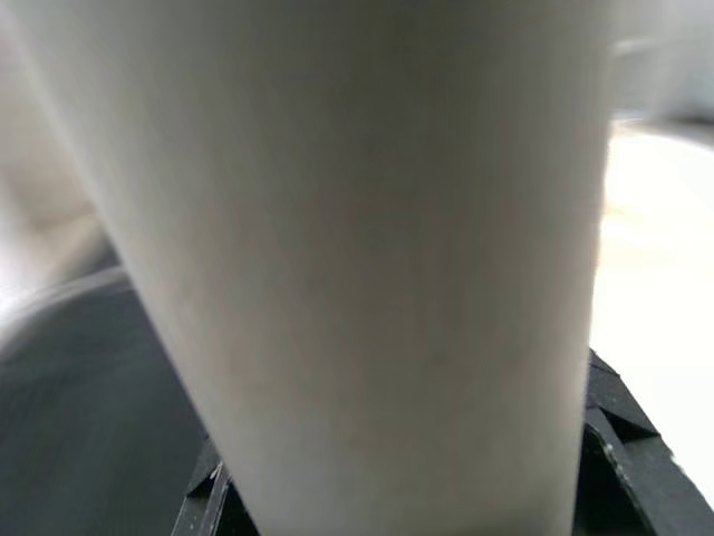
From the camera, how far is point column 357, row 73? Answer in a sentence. The distance from the camera to point column 357, row 73 is 0.041 meters.
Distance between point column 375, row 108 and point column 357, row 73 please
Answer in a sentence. The segment joining point column 375, row 108 and point column 357, row 73 has a length of 0.004 meters.
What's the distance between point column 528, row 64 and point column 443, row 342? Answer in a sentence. The distance separating point column 528, row 64 and point column 443, row 342 is roughly 0.030 meters.
